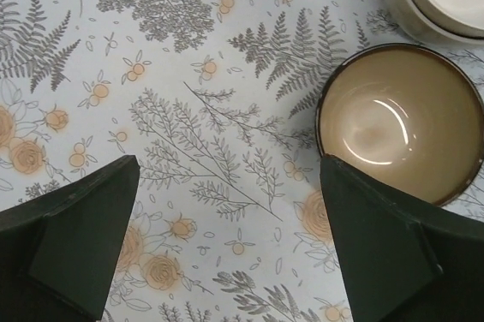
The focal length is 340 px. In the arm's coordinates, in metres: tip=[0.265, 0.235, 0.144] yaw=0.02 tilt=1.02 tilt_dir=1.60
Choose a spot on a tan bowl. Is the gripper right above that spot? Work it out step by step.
Tan bowl: at (401, 114)
Spot straight below the gripper: (234, 166)
Error right in the image ≈ 0.133 m
Error up in the image ≈ 0.040 m
Image right, in the arm's axes = (cos(yaw), sin(yaw)) = (cos(0.02), sin(0.02)) = (1.000, 0.020)
Image up, in the arm's axes = (-sin(yaw), cos(yaw)) = (-0.020, 1.000)
Move = error right * image right + error up * image up = 0.133 * (1.000, 0.020) + 0.040 * (-0.020, 1.000) = (0.132, 0.043) m
Goal = tip + move = (0.265, 0.235) + (0.132, 0.043) = (0.397, 0.278) m
Distance to move = sqrt(0.132^2 + 0.043^2) = 0.139 m
Lined up (within 0.02 m)? 0.139 >= 0.02, so no
